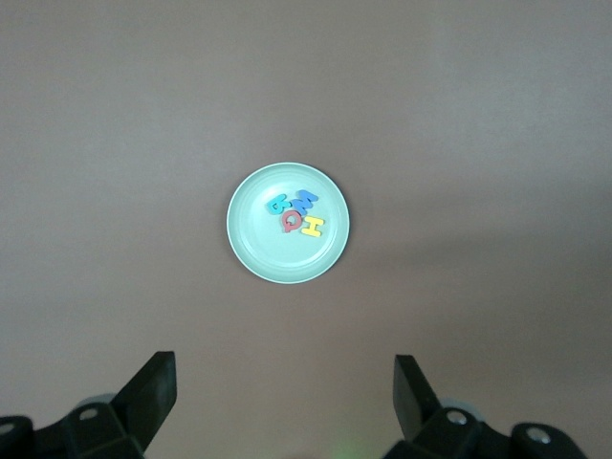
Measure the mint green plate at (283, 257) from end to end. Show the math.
Actual span ≈ 19.8 cm
Edges: (227, 223), (348, 223)
Span in the image = 348 − 227 = 121 px
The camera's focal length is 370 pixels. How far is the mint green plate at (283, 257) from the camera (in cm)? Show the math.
Depth = focal length × actual span ÷ span in the image = 370 × 19.8 ÷ 121 = 60.5 cm
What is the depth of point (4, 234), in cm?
62.2
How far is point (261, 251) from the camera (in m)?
0.63
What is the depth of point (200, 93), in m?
0.59
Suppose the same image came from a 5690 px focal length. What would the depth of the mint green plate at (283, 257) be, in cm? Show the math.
Depth = focal length × actual span ÷ span in the image = 5690 × 19.8 ÷ 121 = 931.1 cm
